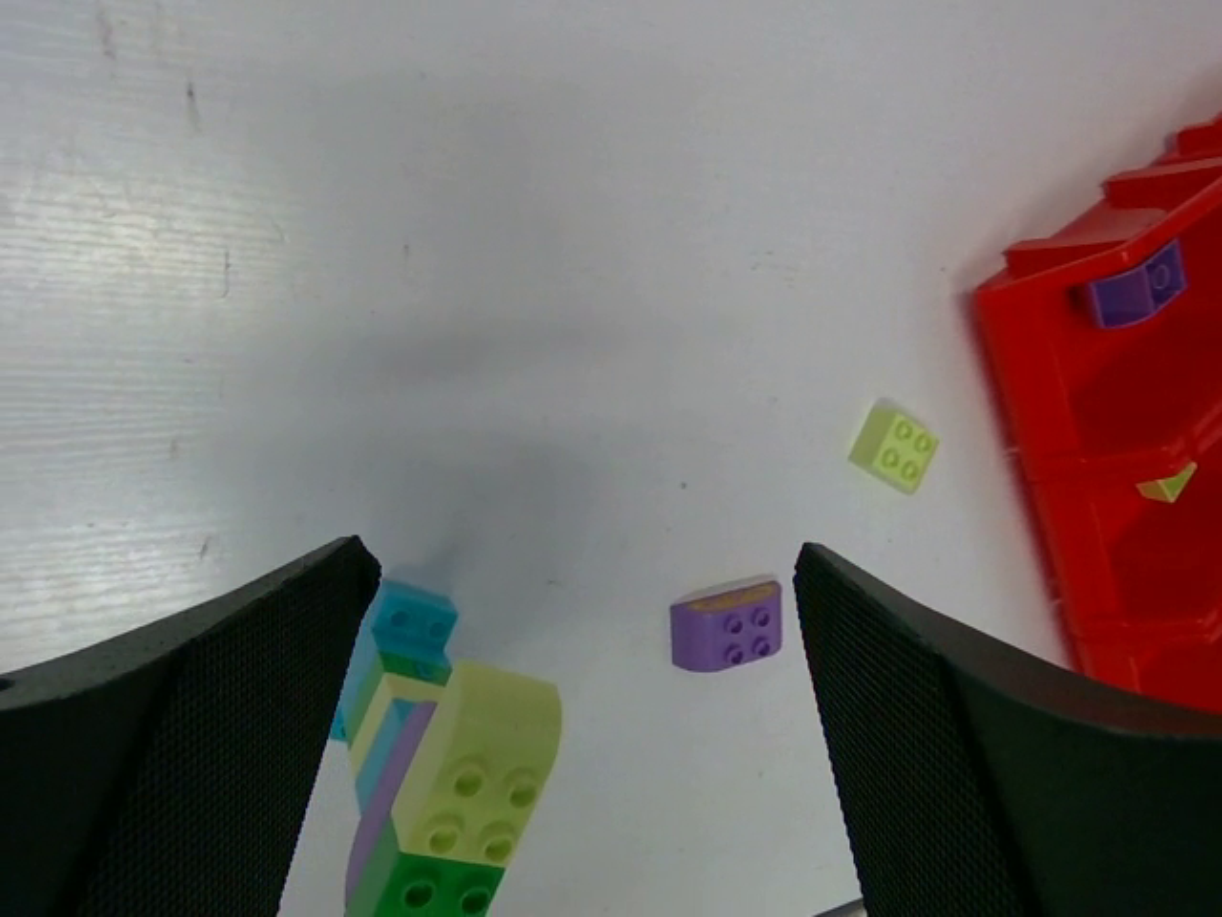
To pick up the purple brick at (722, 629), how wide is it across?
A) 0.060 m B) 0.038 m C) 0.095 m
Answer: B) 0.038 m
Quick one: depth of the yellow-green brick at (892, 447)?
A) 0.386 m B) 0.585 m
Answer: A) 0.386 m
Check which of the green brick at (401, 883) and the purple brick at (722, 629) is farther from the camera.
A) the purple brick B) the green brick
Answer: A) the purple brick
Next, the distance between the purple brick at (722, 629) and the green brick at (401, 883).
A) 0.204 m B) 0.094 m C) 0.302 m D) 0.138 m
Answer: A) 0.204 m
